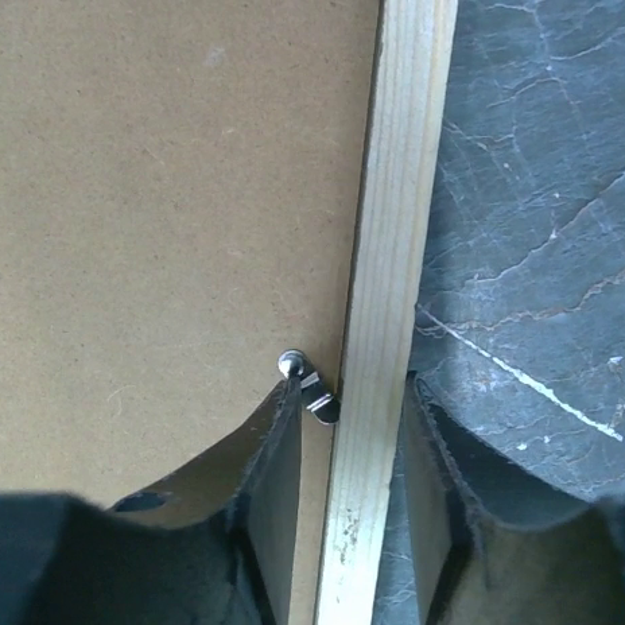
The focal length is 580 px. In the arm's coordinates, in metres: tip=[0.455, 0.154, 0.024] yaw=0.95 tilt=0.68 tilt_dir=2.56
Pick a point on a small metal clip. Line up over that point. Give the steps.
Small metal clip: at (321, 400)
Spot straight below the gripper: (353, 390)
Error right in the image ≈ -0.009 m
Error up in the image ≈ -0.005 m
Image right, in the arm's axes = (cos(yaw), sin(yaw)) = (cos(0.95), sin(0.95)) = (0.582, 0.813)
Image up, in the arm's axes = (-sin(yaw), cos(yaw)) = (-0.813, 0.582)
Move = error right · image right + error up · image up = -0.009 · (0.582, 0.813) + (-0.005) · (-0.813, 0.582) = (-0.001, -0.010) m
Target = tip + move = (0.455, 0.154) + (-0.001, -0.010) = (0.454, 0.144) m
Length of the move = √((-0.001)² + (-0.010)²) = 0.010 m
Lined up to begin with (within 0.02 m)? 0.010 < 0.02, so yes
